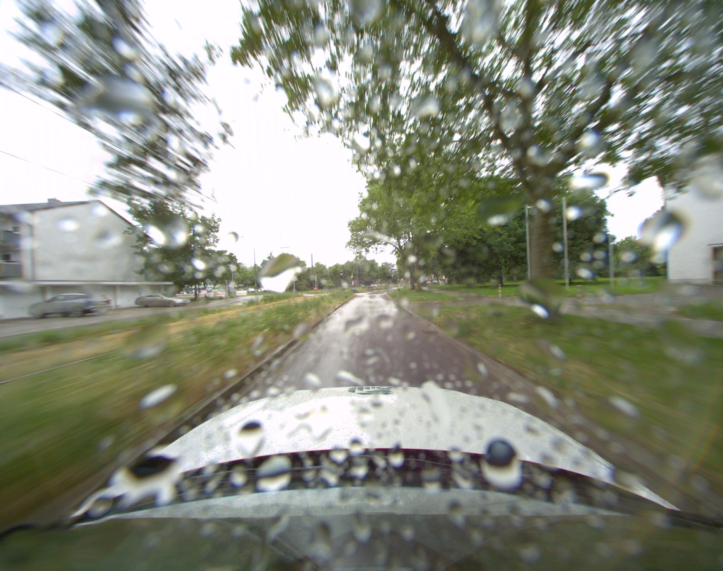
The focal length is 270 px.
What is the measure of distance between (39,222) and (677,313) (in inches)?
1718

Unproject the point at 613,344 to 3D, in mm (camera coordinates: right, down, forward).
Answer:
(4945, 1195, 5415)

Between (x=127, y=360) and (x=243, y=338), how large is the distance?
216 cm

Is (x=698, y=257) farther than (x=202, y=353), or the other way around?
(x=698, y=257)

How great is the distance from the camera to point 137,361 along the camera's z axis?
485 cm

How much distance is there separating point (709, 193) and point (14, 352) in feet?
131

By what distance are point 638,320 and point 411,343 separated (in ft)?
22.5

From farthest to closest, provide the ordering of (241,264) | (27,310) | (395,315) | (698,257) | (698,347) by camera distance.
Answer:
(241,264)
(698,257)
(27,310)
(395,315)
(698,347)

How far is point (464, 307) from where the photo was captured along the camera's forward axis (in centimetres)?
1386

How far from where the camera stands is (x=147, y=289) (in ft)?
96.8

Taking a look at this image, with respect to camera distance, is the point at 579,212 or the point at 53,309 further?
the point at 579,212

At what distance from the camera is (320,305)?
1321 cm

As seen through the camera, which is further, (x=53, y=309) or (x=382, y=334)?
(x=53, y=309)

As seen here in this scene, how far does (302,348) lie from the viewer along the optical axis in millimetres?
6700

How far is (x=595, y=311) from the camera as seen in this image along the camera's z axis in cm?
992

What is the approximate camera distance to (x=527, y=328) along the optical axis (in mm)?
7252

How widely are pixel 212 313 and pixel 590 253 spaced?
33.0m

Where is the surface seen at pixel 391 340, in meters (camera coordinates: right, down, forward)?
(0.67, 1.51, 7.32)

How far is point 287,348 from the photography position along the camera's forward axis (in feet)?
21.3

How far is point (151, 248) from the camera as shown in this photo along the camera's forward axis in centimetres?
3458

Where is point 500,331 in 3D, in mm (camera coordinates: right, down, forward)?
(3579, 1251, 7224)

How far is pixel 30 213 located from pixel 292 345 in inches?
1360

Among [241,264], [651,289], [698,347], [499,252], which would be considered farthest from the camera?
[241,264]
